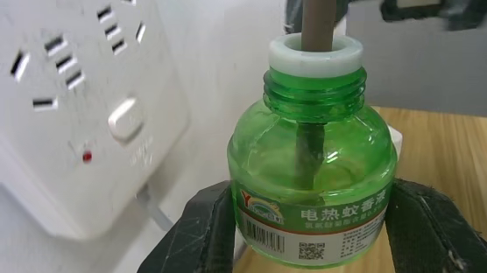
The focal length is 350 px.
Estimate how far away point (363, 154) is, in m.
0.079
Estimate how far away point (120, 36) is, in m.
0.136
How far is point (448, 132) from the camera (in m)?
0.519
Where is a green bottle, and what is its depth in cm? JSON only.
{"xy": [312, 156], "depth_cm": 7.7}
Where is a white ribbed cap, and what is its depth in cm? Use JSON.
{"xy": [286, 59], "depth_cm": 7.3}
